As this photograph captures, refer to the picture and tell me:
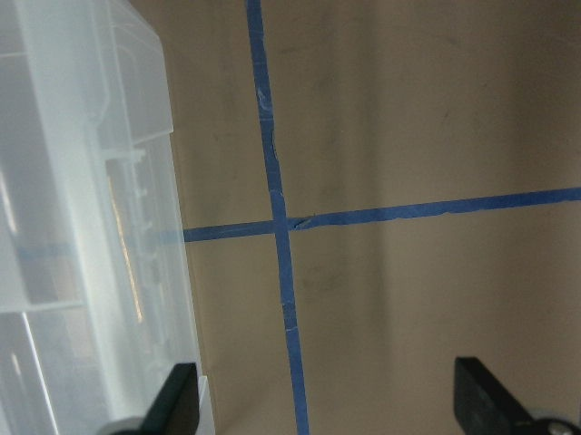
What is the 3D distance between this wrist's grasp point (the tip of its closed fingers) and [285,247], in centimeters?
15.9

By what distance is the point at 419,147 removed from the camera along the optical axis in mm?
298

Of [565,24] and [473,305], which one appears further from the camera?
[473,305]

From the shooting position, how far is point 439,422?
0.35 meters

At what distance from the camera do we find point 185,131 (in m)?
0.29

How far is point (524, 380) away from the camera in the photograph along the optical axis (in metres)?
0.34

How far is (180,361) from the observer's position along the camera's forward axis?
0.33 m

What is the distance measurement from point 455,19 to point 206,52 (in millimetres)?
166

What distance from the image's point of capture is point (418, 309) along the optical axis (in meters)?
0.33

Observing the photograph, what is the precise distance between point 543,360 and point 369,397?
0.471 feet

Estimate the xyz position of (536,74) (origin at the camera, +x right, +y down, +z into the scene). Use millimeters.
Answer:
(167, -98, 287)

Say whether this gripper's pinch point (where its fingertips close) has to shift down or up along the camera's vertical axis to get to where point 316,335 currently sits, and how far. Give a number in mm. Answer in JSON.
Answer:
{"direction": "down", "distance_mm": 35}

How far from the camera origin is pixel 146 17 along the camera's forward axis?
276 millimetres

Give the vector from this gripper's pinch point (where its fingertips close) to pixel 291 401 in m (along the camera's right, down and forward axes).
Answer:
(-0.012, 0.093, 0.185)

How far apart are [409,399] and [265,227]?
18.7cm

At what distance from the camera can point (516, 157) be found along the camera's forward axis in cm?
30.1

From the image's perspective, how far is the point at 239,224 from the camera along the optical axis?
12.19 inches

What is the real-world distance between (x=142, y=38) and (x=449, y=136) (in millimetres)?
218

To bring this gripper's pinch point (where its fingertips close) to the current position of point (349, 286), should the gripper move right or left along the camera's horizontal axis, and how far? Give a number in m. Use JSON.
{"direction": "right", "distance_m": 0.032}

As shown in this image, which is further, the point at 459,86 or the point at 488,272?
the point at 488,272

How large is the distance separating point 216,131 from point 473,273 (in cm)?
21.8

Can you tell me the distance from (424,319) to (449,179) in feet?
0.36

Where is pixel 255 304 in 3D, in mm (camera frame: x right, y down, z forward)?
(-28, 67, 325)

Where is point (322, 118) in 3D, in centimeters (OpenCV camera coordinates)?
(2.1, -6.9, 29.3)
